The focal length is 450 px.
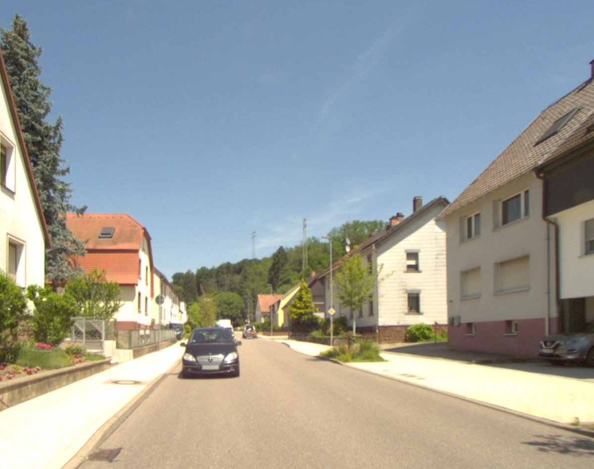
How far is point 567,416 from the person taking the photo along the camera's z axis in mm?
8089

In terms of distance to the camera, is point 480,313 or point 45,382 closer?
point 45,382

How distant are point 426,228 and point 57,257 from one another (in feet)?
84.4

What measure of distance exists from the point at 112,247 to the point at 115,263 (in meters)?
1.29

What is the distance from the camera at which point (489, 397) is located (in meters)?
10.00

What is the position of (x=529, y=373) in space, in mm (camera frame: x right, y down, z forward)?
(6814, 4286, 14565)

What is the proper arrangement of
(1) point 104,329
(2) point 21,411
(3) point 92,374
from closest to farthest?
(2) point 21,411 → (3) point 92,374 → (1) point 104,329

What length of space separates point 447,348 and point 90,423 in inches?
836

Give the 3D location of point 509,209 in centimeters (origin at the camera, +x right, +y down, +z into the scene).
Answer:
(865, -75, 2184)

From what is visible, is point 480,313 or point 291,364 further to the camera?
point 480,313

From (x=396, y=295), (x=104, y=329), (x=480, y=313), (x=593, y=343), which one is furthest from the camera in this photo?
(x=396, y=295)

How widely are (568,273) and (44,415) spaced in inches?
674

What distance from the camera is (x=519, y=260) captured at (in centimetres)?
2026

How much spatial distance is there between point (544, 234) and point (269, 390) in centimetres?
1254

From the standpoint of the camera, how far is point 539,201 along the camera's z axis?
19.1m

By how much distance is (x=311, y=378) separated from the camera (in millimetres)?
13625

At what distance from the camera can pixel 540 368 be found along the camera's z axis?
52.2ft

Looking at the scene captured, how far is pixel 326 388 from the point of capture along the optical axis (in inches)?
449

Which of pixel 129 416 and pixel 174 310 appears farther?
pixel 174 310

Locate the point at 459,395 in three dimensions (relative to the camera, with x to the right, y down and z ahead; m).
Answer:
(3.47, 3.56, 10.17)

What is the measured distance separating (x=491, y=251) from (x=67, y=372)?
18248mm

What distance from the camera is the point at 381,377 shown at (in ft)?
44.9

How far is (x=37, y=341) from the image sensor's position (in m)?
11.0
